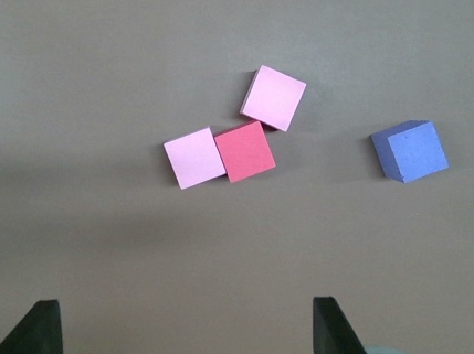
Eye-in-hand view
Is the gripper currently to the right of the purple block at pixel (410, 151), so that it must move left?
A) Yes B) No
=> B
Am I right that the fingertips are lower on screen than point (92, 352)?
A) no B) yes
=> A
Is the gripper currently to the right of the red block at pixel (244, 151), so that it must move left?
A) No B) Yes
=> A
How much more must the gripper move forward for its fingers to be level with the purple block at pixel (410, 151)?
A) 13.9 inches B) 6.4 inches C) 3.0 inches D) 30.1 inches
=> A
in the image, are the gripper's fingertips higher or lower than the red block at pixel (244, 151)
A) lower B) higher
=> A
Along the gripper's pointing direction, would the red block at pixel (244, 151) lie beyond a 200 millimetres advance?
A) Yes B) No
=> A
